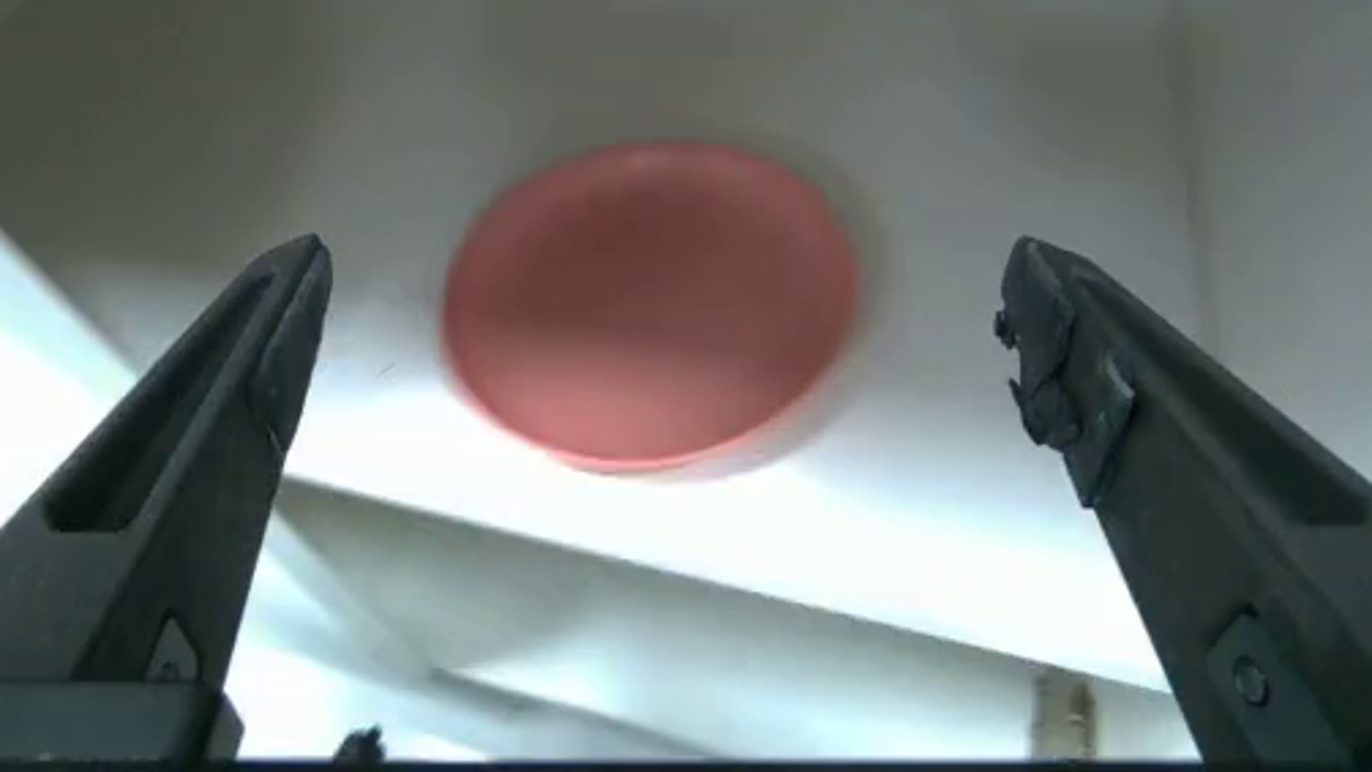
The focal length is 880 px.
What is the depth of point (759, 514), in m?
0.31
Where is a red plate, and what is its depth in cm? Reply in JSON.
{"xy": [653, 301], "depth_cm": 36.0}
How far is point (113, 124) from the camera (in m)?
0.51
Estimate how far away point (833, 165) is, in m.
0.39
